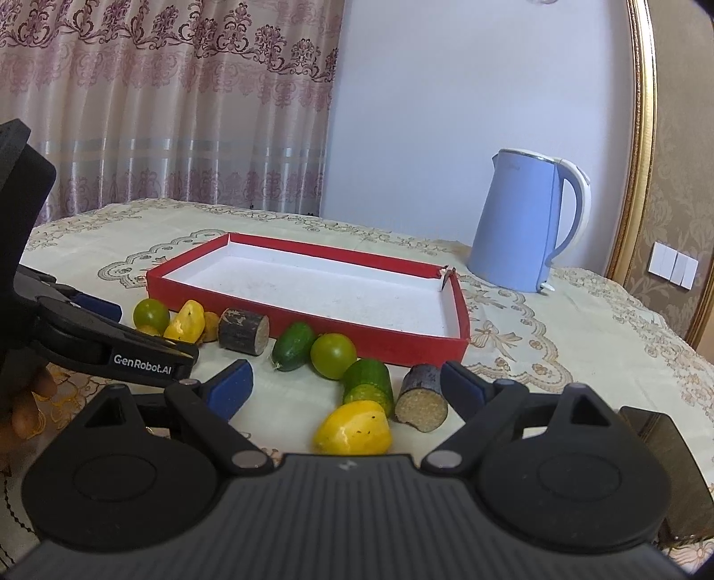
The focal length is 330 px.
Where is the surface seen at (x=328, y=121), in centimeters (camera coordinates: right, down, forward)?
(-8.3, -74.3, 141.3)

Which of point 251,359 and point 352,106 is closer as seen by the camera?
point 251,359

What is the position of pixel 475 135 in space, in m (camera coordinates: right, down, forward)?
(0.490, -0.559, 1.112)

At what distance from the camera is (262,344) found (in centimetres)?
26.4

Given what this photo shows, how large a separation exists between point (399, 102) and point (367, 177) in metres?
0.360

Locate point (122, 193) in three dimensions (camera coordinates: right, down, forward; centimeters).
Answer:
(-74.9, -29.7, 90.4)

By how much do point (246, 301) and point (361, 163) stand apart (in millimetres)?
1249

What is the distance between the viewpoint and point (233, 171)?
115.3 centimetres

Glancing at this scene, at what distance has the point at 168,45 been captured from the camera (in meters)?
0.774

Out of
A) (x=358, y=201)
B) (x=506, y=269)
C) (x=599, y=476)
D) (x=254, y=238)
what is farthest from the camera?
(x=358, y=201)

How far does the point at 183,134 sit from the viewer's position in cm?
99.0

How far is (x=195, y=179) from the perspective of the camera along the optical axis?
43.47 inches

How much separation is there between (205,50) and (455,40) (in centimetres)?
96.4

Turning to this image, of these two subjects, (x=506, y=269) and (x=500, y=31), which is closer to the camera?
(x=506, y=269)

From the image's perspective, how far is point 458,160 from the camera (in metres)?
1.178

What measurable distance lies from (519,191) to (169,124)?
1040 mm

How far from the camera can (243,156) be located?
118.1cm

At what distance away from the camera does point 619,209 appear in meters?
0.736

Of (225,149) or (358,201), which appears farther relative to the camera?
(358,201)

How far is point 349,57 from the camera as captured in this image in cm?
127.0

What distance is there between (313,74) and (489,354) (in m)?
1.433

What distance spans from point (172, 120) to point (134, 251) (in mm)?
716

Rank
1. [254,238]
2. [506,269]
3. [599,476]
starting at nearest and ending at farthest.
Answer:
[599,476] < [254,238] < [506,269]
